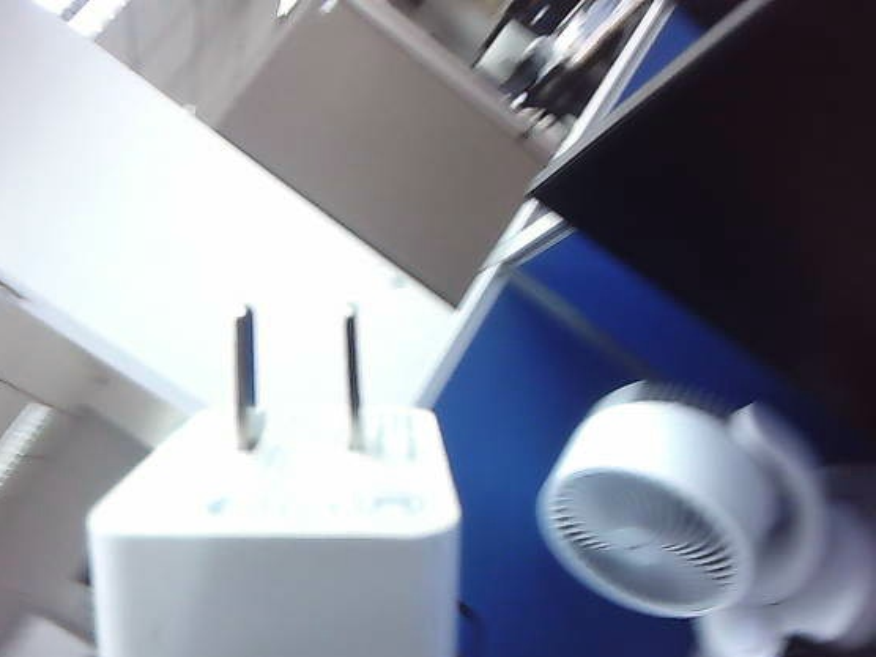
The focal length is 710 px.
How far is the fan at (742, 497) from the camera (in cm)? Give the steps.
Real span ≈ 21.0 cm
Edges: (678, 616), (783, 423)
Span in pixels = √((783 − 678)² + (616 − 423)²) = 220 px
Distance from the camera = focal length × real span / span in pixels = 710 × 21.0 / 220 = 67.8 cm
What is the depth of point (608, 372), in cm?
88.7
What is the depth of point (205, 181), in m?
1.91
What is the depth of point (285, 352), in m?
1.91
